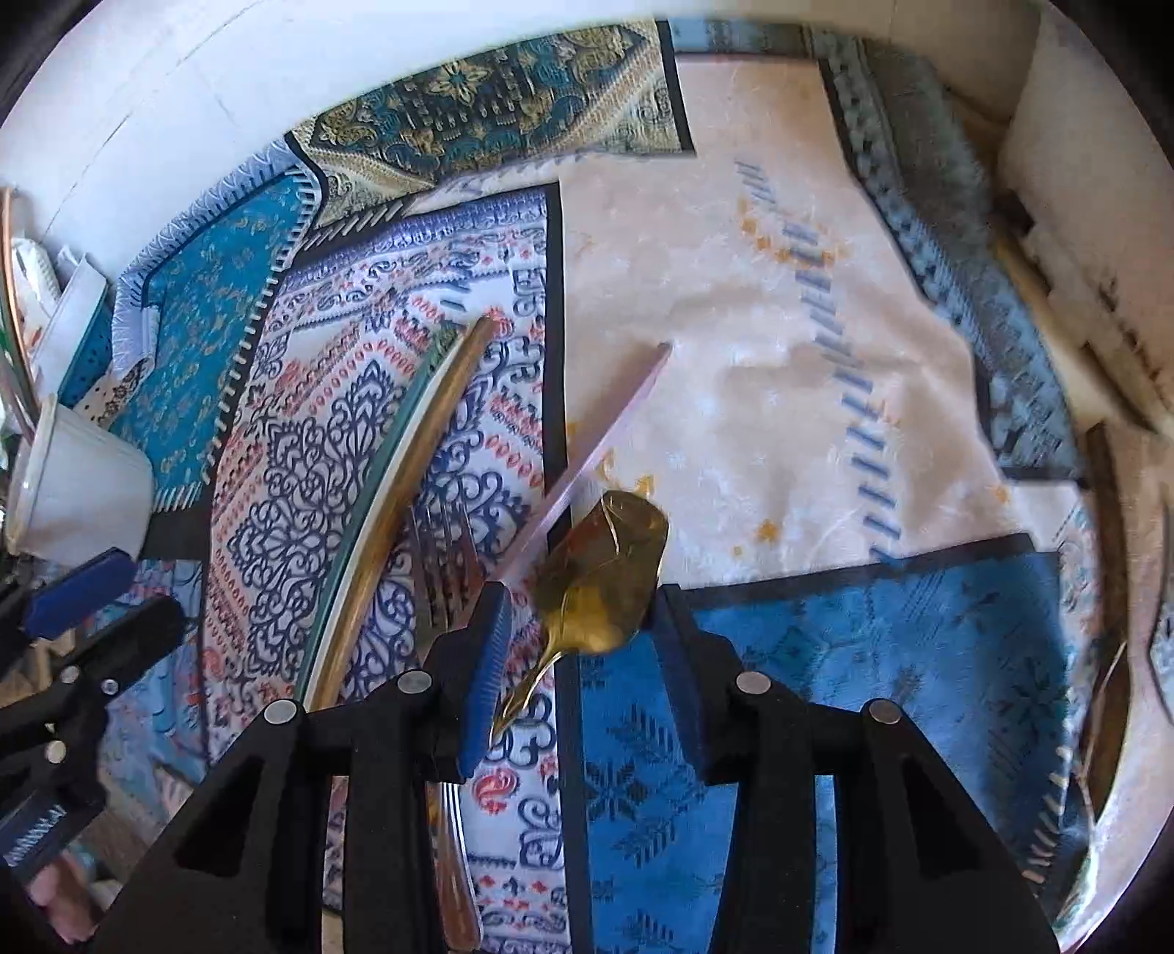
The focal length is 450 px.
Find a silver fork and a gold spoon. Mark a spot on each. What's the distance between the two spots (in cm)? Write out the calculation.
Silver fork: pixel (446, 571), depth ≈ 13.6 cm
Gold spoon: pixel (593, 591), depth ≈ 11.2 cm
Gap across the image ≈ 4.4 cm
Depth gap = 13.6 − 11.2 = 2.4 cm
Distance = √(gap across the image² + depth gap²) = √(4.4² + 2.4²) = 5.0 cm
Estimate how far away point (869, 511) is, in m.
0.121
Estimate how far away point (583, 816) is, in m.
0.107
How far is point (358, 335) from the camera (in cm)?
17.5
